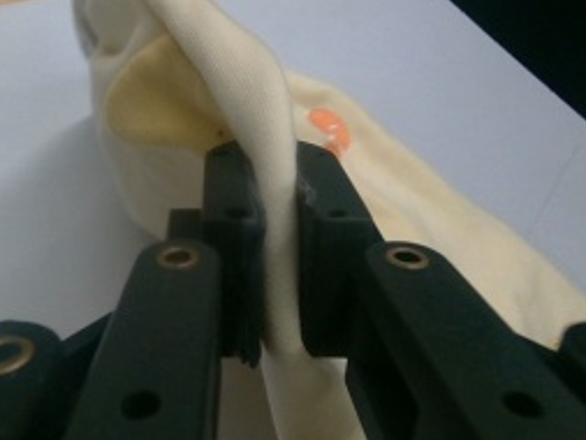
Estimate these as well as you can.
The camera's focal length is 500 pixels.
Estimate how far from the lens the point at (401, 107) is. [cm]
39.5
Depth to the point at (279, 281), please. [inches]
3.9
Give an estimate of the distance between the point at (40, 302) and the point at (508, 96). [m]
0.457
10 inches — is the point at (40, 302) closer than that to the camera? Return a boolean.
True
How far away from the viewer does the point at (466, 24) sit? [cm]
56.1
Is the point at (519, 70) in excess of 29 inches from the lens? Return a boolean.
False
